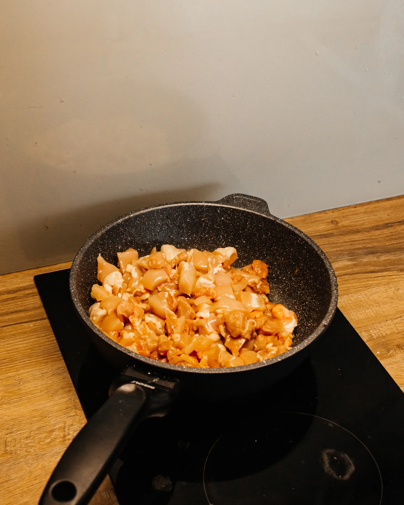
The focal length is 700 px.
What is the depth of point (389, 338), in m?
0.81
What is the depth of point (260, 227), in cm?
84.0
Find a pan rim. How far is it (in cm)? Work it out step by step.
Location: (204, 370)
Endpoints: (71, 287), (336, 303)
Span in pixels = √((336 - 71)² + (303 - 287)²) = 265 px
True span ≈ 26.1 cm
Depth = focal length × true span / span in pixels = 700 × 26.1 / 265 = 68.9 cm
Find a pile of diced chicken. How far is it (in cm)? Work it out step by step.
Location: (190, 308)
Endpoints: (92, 290), (295, 325)
Span in pixels = √((295 - 92)² + (325 - 290)²) = 206 px
True span ≈ 22.5 cm
Depth = focal length × true span / span in pixels = 700 × 22.5 / 206 = 76.5 cm
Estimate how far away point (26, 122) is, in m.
0.78
